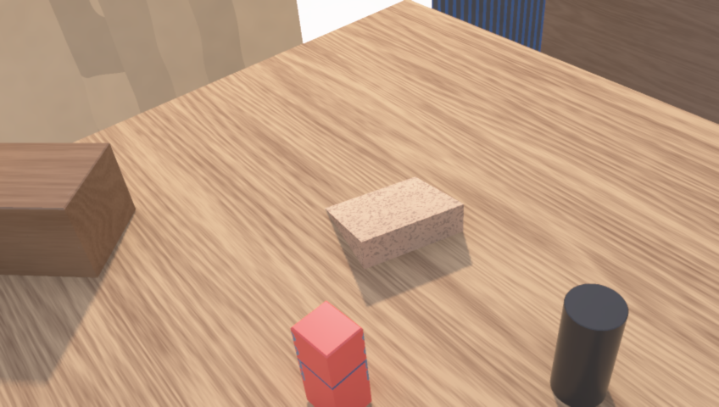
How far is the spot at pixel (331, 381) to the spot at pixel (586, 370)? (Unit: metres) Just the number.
0.120
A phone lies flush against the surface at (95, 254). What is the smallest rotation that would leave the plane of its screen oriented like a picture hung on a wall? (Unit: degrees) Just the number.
0
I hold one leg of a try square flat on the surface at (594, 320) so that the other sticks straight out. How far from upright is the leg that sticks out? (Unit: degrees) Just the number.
0
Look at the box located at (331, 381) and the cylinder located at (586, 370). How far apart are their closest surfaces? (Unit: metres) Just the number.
0.093
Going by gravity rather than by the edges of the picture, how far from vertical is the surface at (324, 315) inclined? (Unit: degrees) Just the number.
90
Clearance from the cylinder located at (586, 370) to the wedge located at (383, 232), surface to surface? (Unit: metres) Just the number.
0.115
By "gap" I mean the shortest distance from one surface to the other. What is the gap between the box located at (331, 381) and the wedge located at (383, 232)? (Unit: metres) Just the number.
0.079
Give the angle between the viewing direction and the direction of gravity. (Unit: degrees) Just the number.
50
